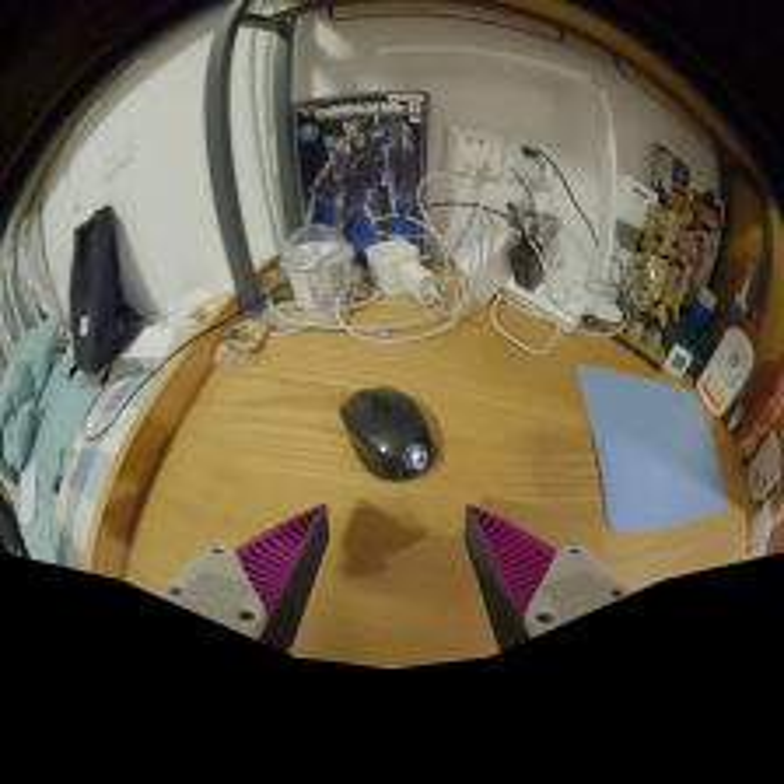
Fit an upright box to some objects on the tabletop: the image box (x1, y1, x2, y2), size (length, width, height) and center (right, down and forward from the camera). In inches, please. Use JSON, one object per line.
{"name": "black computer mouse", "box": [340, 388, 434, 480], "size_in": [3.2, 2.3, 1.3], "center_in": [-0.2, 1.5, 10.0]}

